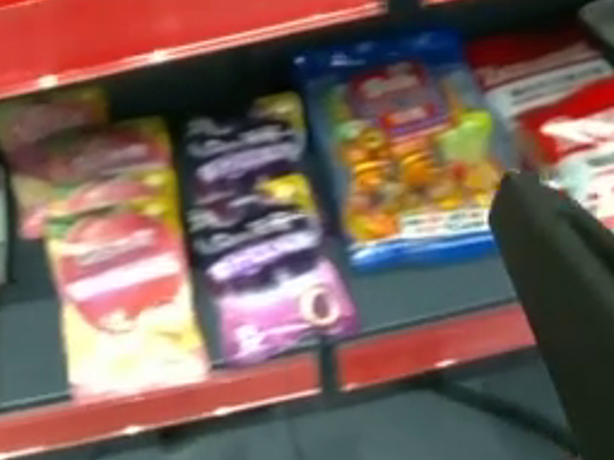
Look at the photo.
| distance camera to the spot at pixel (311, 446) (mm) | 996 |
| the spot at pixel (54, 405) z distance from camera (mm) | 610 |
| foreground pick, the spot at pixel (323, 8) vs the spot at pixel (176, 369) | spot at pixel (323, 8) |
| depth reading for the spot at pixel (68, 169) (mm) | 708 |
| the spot at pixel (458, 114) distance to camera (mm) | 736 |
| estimated depth of the spot at pixel (453, 316) (mm) | 669 |
| Euclidean the spot at pixel (323, 8)–the spot at pixel (311, 446) (mm) | 762 |
